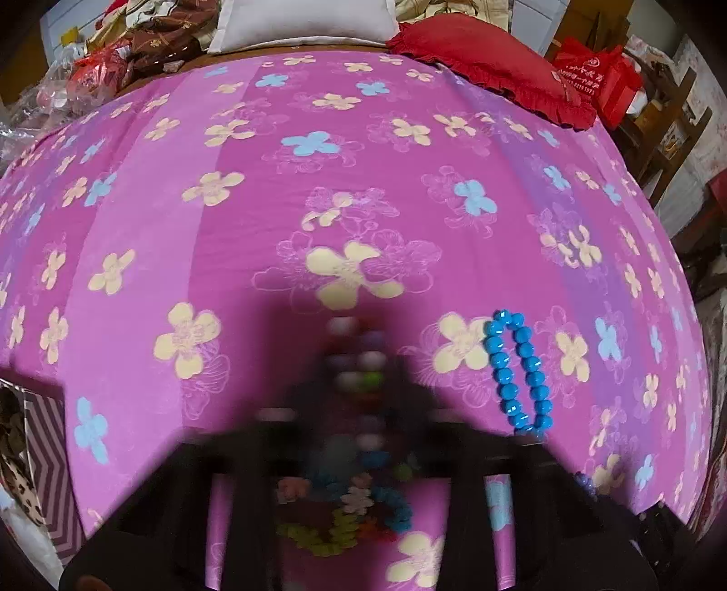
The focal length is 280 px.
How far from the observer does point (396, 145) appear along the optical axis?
0.20 meters

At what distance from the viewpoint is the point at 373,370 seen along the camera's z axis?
128mm

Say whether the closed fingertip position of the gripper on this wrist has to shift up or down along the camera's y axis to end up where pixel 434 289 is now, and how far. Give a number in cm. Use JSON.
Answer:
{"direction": "up", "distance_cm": 3.9}

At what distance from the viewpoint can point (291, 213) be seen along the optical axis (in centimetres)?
16.1

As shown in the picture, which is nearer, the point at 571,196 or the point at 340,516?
the point at 340,516

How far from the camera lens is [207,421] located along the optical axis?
110 millimetres

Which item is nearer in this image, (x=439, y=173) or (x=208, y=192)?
(x=208, y=192)

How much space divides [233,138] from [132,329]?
16.6cm

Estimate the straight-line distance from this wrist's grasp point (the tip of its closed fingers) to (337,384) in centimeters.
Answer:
1.3

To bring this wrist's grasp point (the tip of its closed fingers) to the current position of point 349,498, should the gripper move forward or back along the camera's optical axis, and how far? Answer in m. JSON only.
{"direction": "back", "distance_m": 0.036}

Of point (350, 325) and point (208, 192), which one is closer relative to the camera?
point (350, 325)

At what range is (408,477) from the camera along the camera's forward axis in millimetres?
111

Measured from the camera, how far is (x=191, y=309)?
0.426ft

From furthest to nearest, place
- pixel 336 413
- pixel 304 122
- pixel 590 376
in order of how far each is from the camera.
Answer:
pixel 304 122 > pixel 590 376 > pixel 336 413

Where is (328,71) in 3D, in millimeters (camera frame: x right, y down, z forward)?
(-37, -275, 258)

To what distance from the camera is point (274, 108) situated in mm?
210

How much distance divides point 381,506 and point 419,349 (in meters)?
0.08

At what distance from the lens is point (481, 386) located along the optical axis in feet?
0.43

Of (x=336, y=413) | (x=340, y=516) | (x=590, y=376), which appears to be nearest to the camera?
(x=340, y=516)

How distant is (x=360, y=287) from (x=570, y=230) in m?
0.20

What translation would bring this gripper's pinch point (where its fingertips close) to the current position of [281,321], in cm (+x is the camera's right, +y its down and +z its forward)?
(-3.8, -2.3, 0.4)

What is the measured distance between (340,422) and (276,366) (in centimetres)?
4.0

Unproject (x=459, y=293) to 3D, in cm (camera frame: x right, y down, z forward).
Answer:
(5.7, -0.2, 15.2)

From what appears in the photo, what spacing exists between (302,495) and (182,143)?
272mm

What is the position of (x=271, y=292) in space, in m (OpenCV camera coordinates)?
(-0.045, -0.003, 0.140)

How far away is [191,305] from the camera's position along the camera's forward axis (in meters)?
0.13

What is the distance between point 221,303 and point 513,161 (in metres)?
0.28
